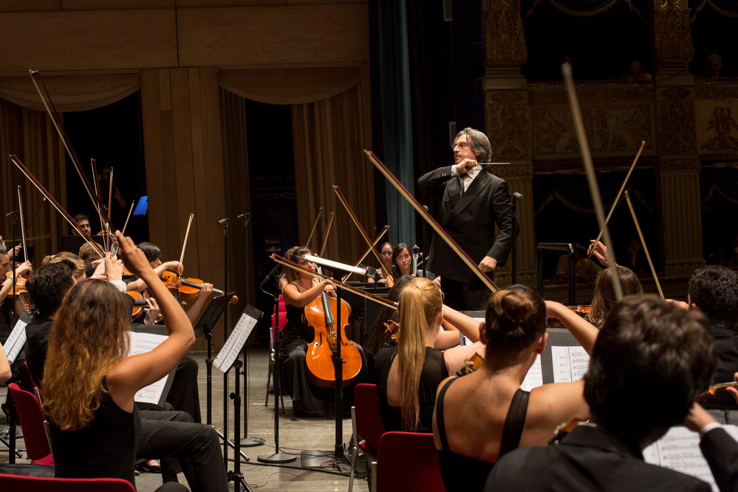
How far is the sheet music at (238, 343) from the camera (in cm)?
295.7
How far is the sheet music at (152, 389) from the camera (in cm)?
277.9
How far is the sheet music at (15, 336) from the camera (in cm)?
327.7
